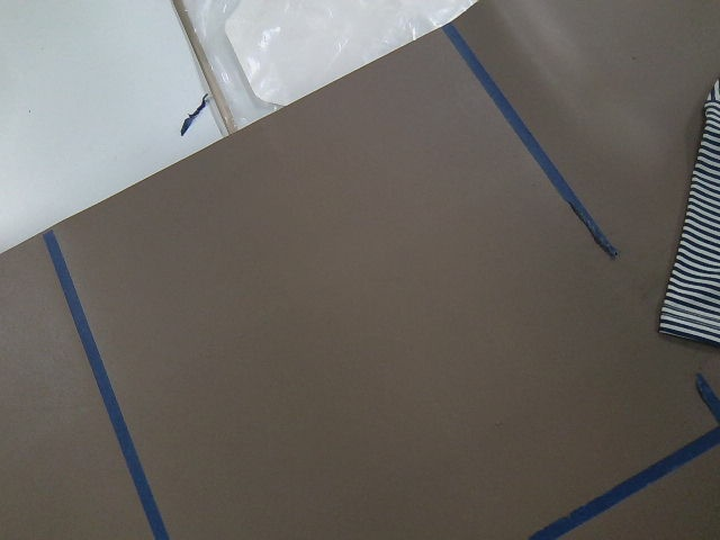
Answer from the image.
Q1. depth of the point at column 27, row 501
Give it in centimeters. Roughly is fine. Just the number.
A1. 40

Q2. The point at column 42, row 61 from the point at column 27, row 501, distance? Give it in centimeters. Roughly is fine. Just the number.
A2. 50

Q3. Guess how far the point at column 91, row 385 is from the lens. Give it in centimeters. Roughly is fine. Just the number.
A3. 42

